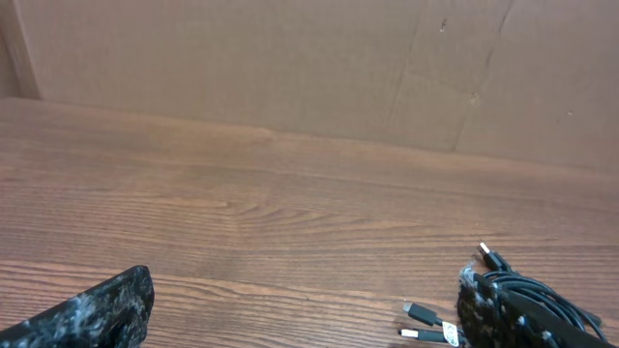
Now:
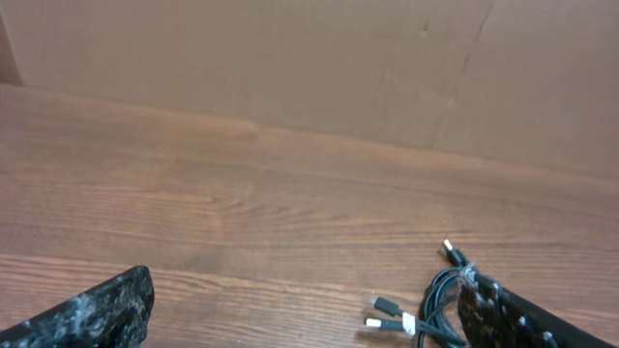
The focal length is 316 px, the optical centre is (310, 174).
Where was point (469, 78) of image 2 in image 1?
[492, 75]
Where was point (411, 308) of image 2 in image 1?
[449, 317]
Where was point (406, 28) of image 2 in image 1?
[424, 25]
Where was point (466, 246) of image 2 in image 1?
[503, 249]
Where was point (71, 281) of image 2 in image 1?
[77, 289]
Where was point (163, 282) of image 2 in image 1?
[175, 290]
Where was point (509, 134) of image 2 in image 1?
[537, 134]
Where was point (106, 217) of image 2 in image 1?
[117, 223]
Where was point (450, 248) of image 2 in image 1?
[487, 252]
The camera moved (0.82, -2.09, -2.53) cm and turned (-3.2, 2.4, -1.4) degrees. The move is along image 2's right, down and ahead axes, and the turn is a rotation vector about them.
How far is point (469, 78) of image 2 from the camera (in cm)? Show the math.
Match in image 1: (492, 75)
Lens distortion: small
With the camera's turn undone = (492, 75) rotated by (3.2, -2.4, 1.4) degrees = (481, 62)
Parallax in y = 62 - 78 = -16 px
Pixels from centre = 62 - 174 = -112 px
Depth = (focal length · move down - pixels from centre · move ahead) / parallax = (316 · (-2.09) - (-112) · (-2.53)) / (-16) = (-660.44 - 283.36) / (-16) = -943.8 / (-16) = 59.0 cm
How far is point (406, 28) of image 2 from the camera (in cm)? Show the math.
Match in image 1: (424, 25)
Lens distortion: small
With the camera's turn undone = (424, 25) rotated by (3.2, -2.4, 1.4) degrees = (416, 8)
Parallax in y = 8 - 28 = -20 px
Pixels from centre = 8 - 174 = -166 px
Depth = (focal length · move down - pixels from centre · move ahead) / parallax = (316 · (-2.09) - (-166) · (-2.53)) / (-20) = (-660.44 - 419.98) / (-20) = -1080.42 / (-20) = 54.0 cm
